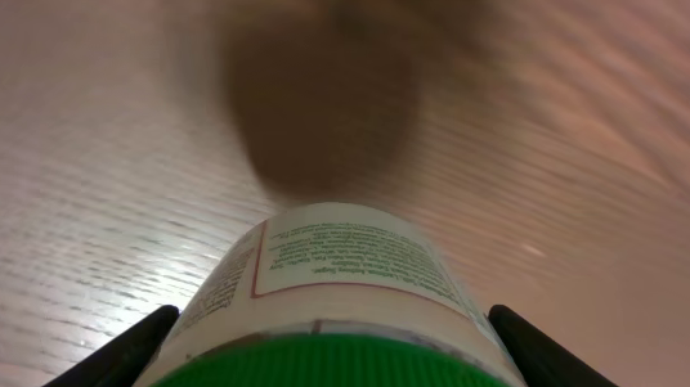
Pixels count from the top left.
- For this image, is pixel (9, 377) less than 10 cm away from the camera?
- No
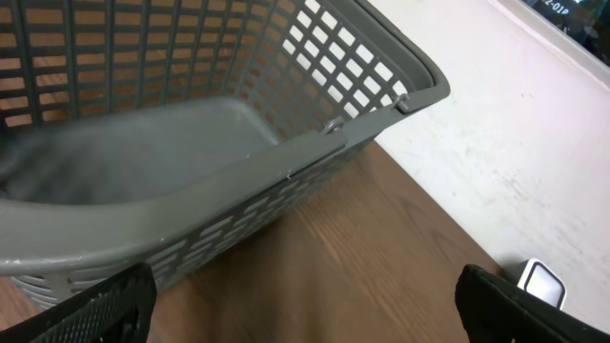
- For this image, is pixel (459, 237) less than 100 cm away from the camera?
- Yes
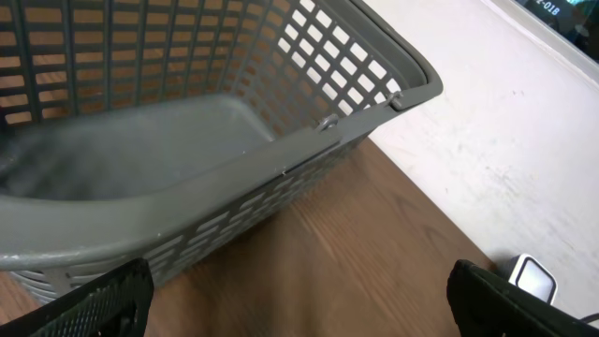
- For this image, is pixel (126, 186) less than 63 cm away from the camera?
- Yes
